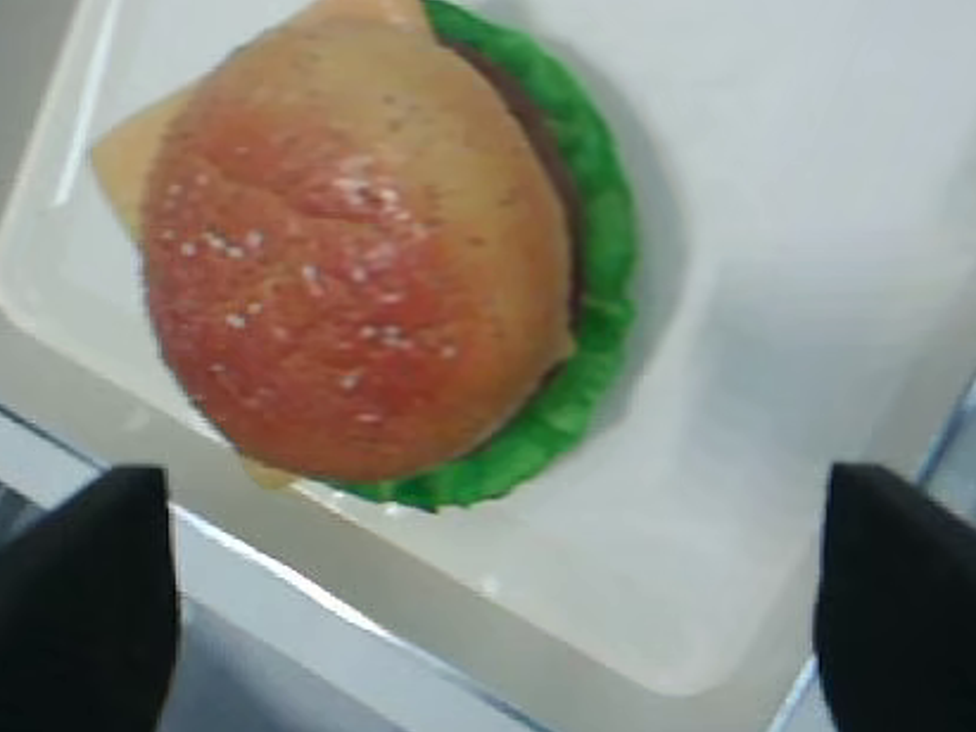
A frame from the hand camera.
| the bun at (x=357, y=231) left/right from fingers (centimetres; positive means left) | 2.5 |
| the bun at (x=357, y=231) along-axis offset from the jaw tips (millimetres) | 94 |
